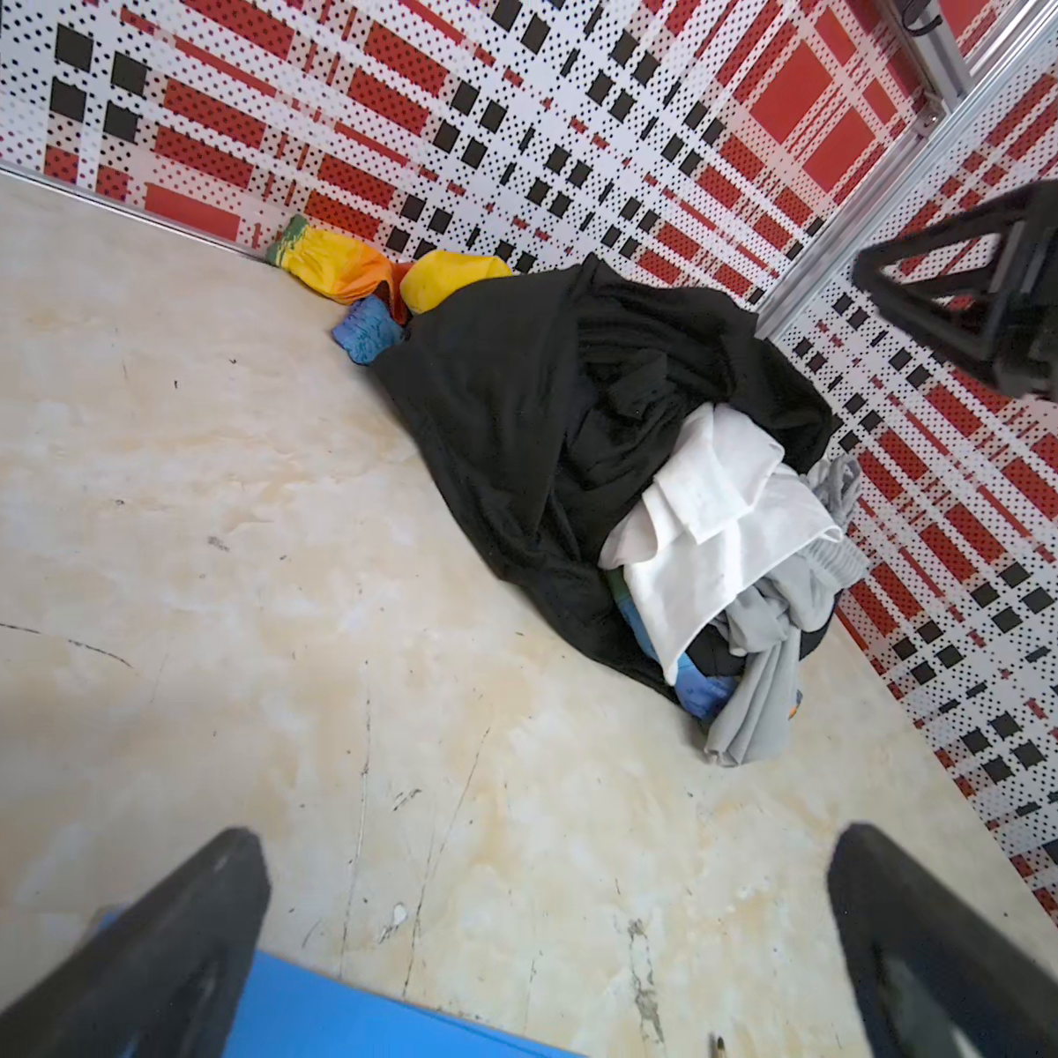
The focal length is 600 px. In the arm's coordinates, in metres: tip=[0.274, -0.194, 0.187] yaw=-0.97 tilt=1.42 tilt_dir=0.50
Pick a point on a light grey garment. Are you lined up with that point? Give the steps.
Light grey garment: at (785, 607)
Going straight down, the gripper lands: below the picture
Offset right in the picture ≈ 0.227 m
Offset up in the picture ≈ 0.230 m
Picture right, in the arm's axes = (cos(yaw), sin(yaw)) = (cos(-0.97), sin(-0.97)) = (0.565, -0.825)
Picture up, in the arm's axes = (-sin(yaw), cos(yaw)) = (0.825, 0.565)
Move = offset right * picture right + offset up * picture up = 0.227 * (0.565, -0.825) + 0.230 * (0.825, 0.565) = (0.318, -0.057) m
Target = tip + move = (0.274, -0.194) + (0.318, -0.057) = (0.592, -0.251) m
Length of the move = sqrt(0.318^2 + (-0.057)^2) = 0.323 m
Lined up (within 0.02 m)? 0.323 >= 0.02, so no
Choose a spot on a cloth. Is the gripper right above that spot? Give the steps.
Cloth: at (544, 383)
Going straight down, the gripper lands: below the picture
Offset right in the picture ≈ 0.047 m
Offset up in the picture ≈ 0.346 m
Picture right, in the arm's axes = (cos(yaw), sin(yaw)) = (cos(-0.97), sin(-0.97)) = (0.565, -0.825)
Picture up, in the arm's axes = (-sin(yaw), cos(yaw)) = (0.825, 0.565)
Move = offset right * picture right + offset up * picture up = 0.047 * (0.565, -0.825) + 0.346 * (0.825, 0.565) = (0.312, 0.157) m
Target = tip + move = (0.274, -0.194) + (0.312, 0.157) = (0.586, -0.037) m
Length of the move = sqrt(0.312^2 + 0.157^2) = 0.349 m
Lined up (within 0.02 m)? 0.349 >= 0.02, so no
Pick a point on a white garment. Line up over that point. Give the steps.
White garment: at (726, 512)
Going straight down, the gripper lands: below the picture
Offset right in the picture ≈ 0.165 m
Offset up in the picture ≈ 0.259 m
Picture right, in the arm's axes = (cos(yaw), sin(yaw)) = (cos(-0.97), sin(-0.97)) = (0.565, -0.825)
Picture up, in the arm's axes = (-sin(yaw), cos(yaw)) = (0.825, 0.565)
Move = offset right * picture right + offset up * picture up = 0.165 * (0.565, -0.825) + 0.259 * (0.825, 0.565) = (0.307, 0.010) m
Target = tip + move = (0.274, -0.194) + (0.307, 0.010) = (0.581, -0.184) m
Length of the move = sqrt(0.307^2 + 0.010^2) = 0.307 m
Lined up to begin with (within 0.02 m)? 0.307 >= 0.02, so no
